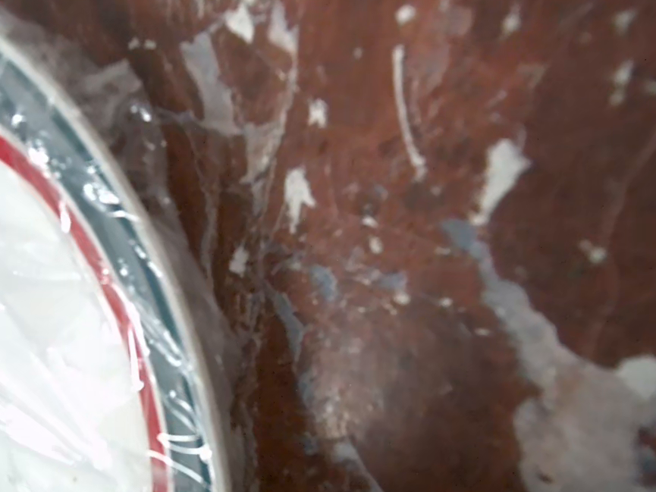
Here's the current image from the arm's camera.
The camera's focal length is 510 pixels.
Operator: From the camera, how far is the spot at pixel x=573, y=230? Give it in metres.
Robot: approximately 0.076 metres
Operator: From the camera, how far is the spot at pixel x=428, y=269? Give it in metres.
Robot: approximately 0.082 metres
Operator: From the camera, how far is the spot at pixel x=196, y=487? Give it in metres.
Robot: approximately 0.080 metres
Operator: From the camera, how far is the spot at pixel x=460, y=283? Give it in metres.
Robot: approximately 0.080 metres
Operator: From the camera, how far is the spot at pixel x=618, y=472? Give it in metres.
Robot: approximately 0.076 metres
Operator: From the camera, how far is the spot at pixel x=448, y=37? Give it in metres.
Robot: approximately 0.079 metres
